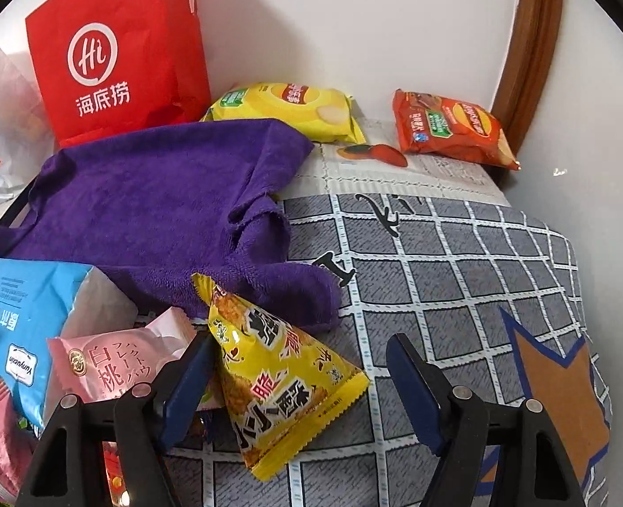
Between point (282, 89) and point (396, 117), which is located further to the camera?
point (396, 117)

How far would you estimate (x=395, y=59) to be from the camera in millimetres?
305

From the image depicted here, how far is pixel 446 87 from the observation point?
0.33 m

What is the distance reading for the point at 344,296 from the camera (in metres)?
0.16

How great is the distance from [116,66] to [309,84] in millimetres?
258

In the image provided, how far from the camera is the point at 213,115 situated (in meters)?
0.27

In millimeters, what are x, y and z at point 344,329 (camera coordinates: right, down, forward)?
(18, 42, 147)

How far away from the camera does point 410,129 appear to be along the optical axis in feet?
0.98

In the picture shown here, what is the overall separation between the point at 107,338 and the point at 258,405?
2.80 inches

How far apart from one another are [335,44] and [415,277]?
1.060ft

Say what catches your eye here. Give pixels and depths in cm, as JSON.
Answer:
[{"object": "yellow pouch", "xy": [283, 380], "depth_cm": 9.6}]

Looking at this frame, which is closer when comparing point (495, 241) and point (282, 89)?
point (495, 241)

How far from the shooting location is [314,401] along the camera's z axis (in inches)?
4.05

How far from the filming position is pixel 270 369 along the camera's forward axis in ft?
0.31

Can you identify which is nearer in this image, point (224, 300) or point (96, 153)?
point (224, 300)

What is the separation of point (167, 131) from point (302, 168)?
0.16m

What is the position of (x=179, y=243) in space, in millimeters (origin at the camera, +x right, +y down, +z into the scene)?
(-94, -8, 180)

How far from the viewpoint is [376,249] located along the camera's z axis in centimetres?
18.6
